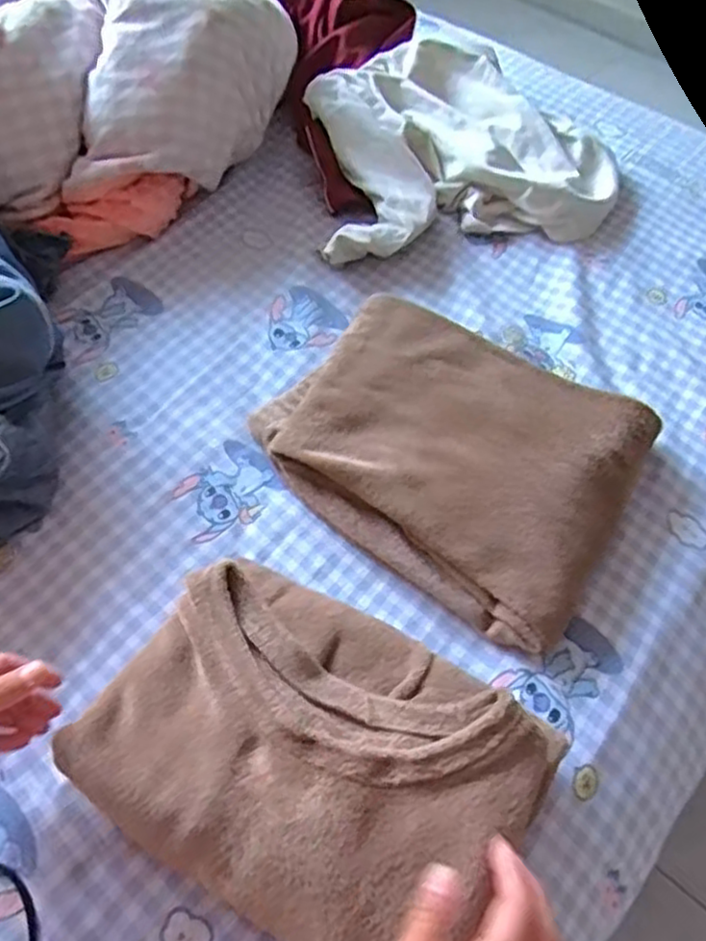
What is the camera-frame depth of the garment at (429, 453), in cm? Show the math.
Opposite edges: (250, 418), (586, 587)
Actual span parallel to the image plane ≈ 36.6 cm
Span in pixels = √((586 - 250)² + (587 - 418)²) = 376 px
Focal length ≈ 720 px
Distance from the camera = focal length · actual span / span in pixels = 720 · 36.6 / 376 = 70.1 cm
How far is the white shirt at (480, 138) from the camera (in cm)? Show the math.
Opposite edges: (334, 154), (612, 154)
Actual span parallel to the image plane ≈ 37.0 cm
Span in pixels = 612 - 334 = 278 px
Distance from the camera = focal length · actual span / span in pixels = 720 · 37.0 / 278 = 95.8 cm
